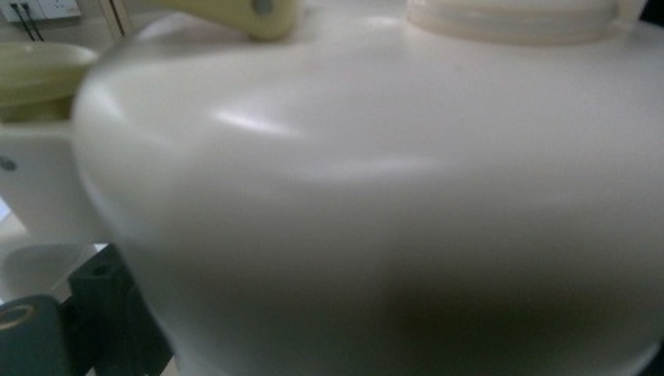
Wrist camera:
From the viewpoint of this shot, is the surface at <41, 159> under 2.8 centimetres away? Answer yes or no. No
camera to the surface at <64, 218> distance pls
Report lengths in centimetres. 5.4 centimetres
how far the surface at <111, 359> from the surface at <86, 332>
Report lengths in centimetres. 0.5 centimetres
Say whether the surface at <83, 33> is located less than 50 centimetres from the camera that shot this. Answer yes or no. No
What's the distance to the surface at <111, 359> from the camera position in centimetres? 4.7 centimetres
